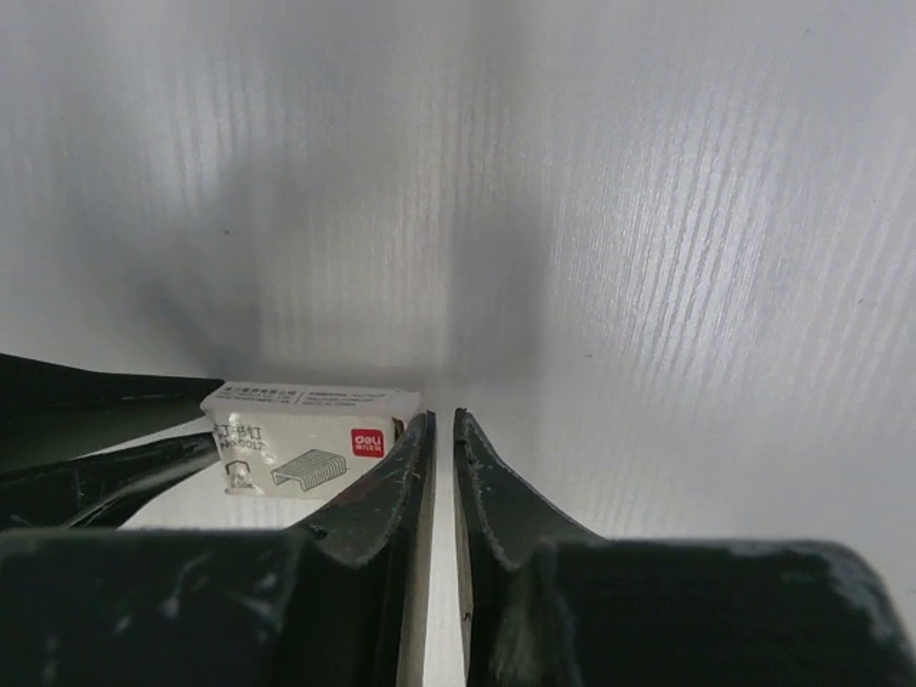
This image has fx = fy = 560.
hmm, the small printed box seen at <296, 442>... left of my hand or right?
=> left
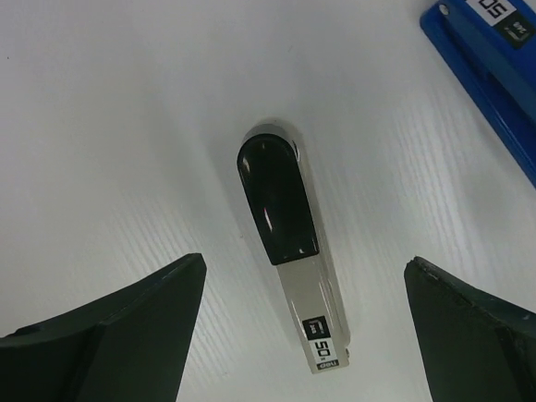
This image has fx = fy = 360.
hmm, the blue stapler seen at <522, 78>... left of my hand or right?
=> right
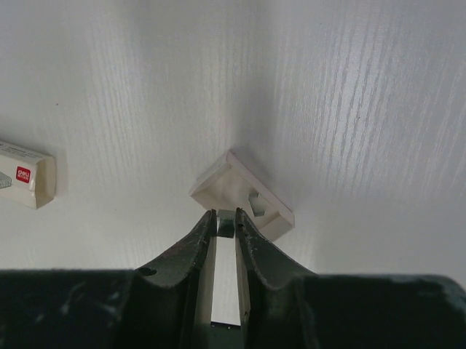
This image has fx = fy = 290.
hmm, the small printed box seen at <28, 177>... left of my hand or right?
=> left
